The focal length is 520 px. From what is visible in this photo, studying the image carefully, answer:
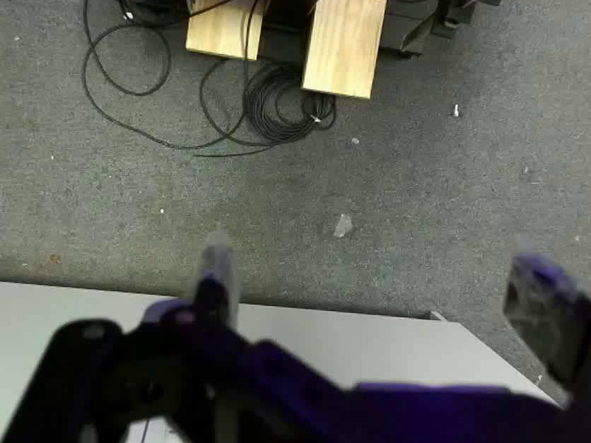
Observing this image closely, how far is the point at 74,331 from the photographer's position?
102 millimetres

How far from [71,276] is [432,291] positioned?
0.851 metres

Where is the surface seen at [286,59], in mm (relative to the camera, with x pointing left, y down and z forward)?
(21, -355, 1141)

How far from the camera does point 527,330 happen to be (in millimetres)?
153

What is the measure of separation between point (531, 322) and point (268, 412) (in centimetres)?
9.7

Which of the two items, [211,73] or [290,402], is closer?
[290,402]

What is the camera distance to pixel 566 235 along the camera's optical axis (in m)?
1.293

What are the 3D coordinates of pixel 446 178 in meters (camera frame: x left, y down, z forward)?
(-0.349, -0.100, 1.233)

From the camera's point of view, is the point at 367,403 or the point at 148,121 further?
the point at 148,121

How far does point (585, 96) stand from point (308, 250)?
733mm

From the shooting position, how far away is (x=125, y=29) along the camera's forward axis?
109.4 centimetres

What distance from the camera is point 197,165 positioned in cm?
115.5

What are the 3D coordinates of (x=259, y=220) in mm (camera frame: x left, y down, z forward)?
(85, -2, 1191)

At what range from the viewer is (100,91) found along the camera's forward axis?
1.106m

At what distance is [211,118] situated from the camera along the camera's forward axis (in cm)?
114.5

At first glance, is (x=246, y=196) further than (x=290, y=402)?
Yes

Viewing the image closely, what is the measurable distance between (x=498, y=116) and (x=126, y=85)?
843mm

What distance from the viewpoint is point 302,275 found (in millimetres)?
1223

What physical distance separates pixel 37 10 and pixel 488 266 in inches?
45.96

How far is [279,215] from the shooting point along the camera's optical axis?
3.921ft

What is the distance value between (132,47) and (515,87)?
0.864 m
